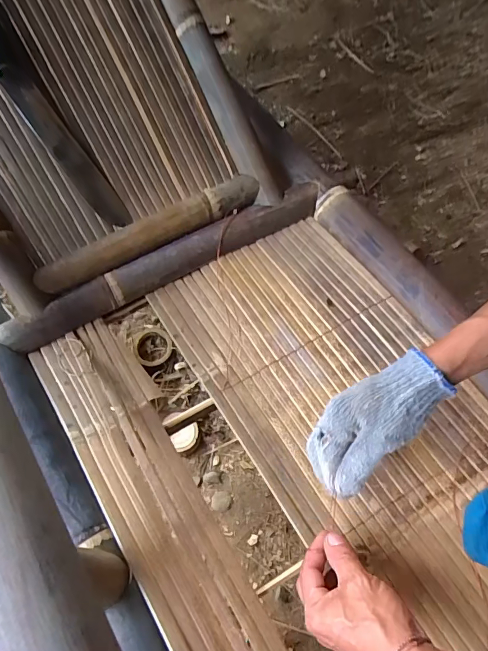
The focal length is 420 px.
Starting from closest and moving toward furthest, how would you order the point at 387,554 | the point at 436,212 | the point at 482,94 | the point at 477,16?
the point at 387,554
the point at 436,212
the point at 482,94
the point at 477,16

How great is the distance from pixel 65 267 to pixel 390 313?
43.3 centimetres

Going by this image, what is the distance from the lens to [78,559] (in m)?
0.305

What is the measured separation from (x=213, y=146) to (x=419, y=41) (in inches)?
46.17

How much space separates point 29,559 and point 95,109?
54.9cm

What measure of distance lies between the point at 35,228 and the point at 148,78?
243 millimetres

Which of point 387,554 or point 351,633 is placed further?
point 387,554

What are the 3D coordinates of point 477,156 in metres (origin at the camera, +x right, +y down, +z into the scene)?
(0.617, -0.421, 1.207)

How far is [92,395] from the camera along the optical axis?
20.13 inches

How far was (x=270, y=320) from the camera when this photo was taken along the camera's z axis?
56.7 centimetres

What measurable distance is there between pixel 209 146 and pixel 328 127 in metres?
0.738

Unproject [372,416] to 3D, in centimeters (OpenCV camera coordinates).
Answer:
(11.1, 8.1, 34.8)

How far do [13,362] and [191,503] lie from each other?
292 millimetres

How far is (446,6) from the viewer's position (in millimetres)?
1567

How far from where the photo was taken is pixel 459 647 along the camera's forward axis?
35.2 centimetres

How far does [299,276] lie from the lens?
606 mm

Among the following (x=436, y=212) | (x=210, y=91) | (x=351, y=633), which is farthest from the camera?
(x=436, y=212)

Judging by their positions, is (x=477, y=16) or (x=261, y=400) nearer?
(x=261, y=400)

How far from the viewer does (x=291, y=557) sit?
68.6 centimetres

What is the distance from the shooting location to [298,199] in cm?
66.9

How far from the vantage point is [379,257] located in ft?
1.963

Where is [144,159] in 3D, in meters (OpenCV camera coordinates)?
(-0.134, -0.212, 0.624)

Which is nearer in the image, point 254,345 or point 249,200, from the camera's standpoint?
point 254,345
